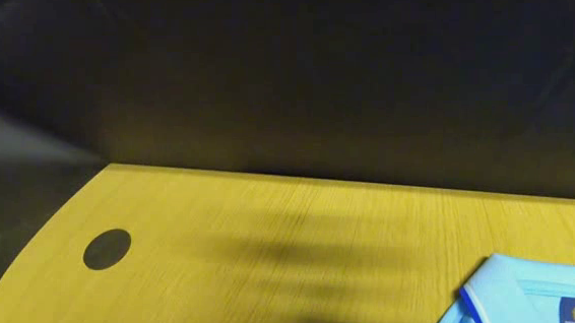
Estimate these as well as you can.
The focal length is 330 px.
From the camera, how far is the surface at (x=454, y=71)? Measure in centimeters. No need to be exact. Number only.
16

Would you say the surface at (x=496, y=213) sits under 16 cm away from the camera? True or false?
false

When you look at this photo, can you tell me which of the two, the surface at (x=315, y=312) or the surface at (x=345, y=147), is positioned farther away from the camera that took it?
surface at (x=345, y=147)

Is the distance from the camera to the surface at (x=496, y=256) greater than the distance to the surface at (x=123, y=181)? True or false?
false

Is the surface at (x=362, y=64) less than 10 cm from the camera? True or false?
false

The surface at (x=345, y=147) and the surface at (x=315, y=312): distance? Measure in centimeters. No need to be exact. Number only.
14

